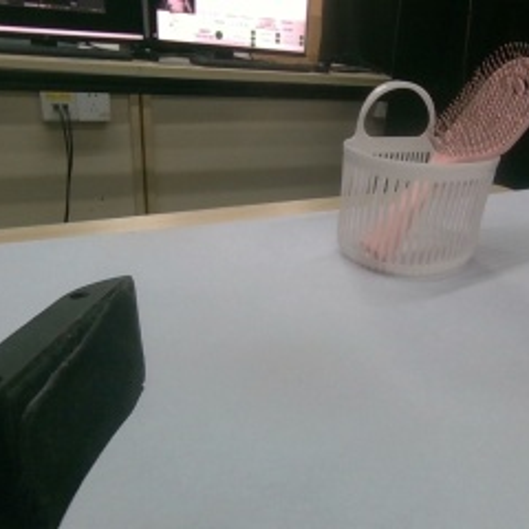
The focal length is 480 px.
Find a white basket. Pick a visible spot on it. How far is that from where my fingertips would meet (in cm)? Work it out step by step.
Where the fingertips would meet: at (354, 296), depth ≈ 11.4 cm
White basket: at (411, 208), depth ≈ 35.5 cm
Ahead = object depth − fingertip depth = 35.5 − 11.4 = 24.1 cm
Right of the fingertips ≈ 6.2 cm
Down from the fingertips ≈ -4.9 cm
Distance = √(ahead² + right² + down²) = √(24.1² + 6.2² + (-4.9)²) = 25.4 cm
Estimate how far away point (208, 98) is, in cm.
148.8
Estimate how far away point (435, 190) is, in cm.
35.0
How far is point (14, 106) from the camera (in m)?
1.226
